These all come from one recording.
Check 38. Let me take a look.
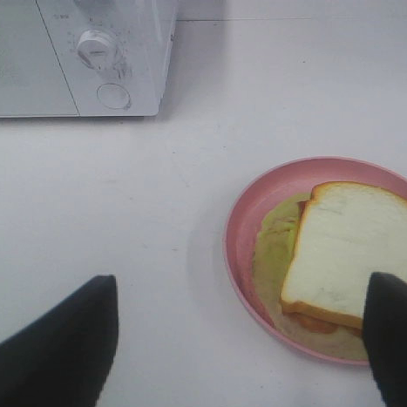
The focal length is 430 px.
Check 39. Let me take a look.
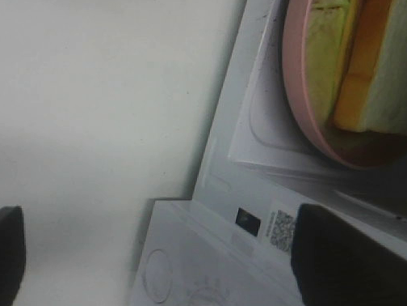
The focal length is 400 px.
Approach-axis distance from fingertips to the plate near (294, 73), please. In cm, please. 17.1
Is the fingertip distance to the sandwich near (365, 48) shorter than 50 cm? Yes
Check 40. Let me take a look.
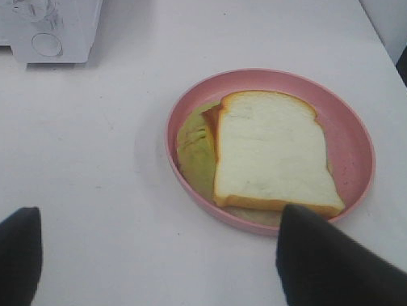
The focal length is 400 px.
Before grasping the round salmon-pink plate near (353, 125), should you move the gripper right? Yes
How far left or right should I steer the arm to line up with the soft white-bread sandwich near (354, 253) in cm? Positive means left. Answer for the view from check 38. -9.7
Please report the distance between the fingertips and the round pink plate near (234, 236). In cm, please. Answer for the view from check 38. 28.2
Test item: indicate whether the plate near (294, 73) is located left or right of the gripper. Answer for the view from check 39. right
